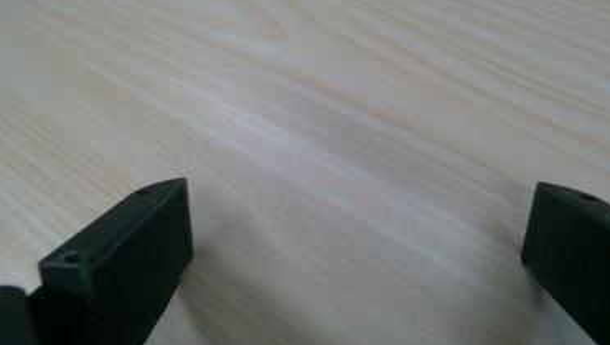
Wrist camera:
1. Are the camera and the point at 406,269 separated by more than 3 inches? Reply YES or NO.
YES
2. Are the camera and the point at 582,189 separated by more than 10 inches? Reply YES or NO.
NO
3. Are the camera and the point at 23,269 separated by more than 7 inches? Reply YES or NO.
NO
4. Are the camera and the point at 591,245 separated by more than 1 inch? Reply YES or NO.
YES
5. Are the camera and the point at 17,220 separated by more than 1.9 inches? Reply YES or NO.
YES
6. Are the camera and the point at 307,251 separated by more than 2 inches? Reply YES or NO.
YES
